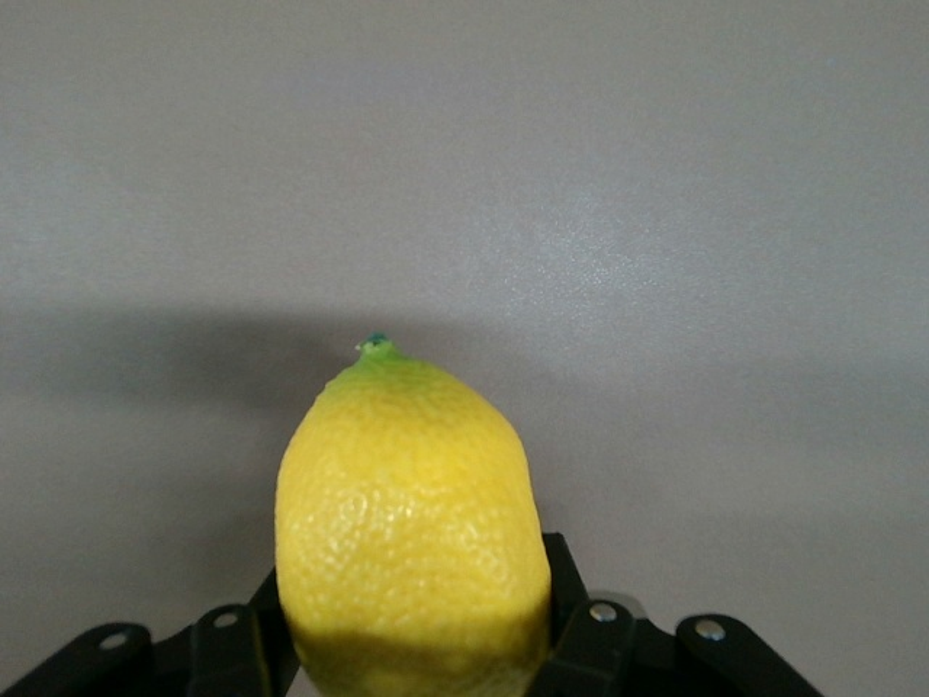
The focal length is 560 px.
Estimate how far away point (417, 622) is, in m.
0.104
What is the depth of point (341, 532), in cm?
10.8
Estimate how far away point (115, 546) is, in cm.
18.1
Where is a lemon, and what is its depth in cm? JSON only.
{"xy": [414, 580], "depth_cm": 10.5}
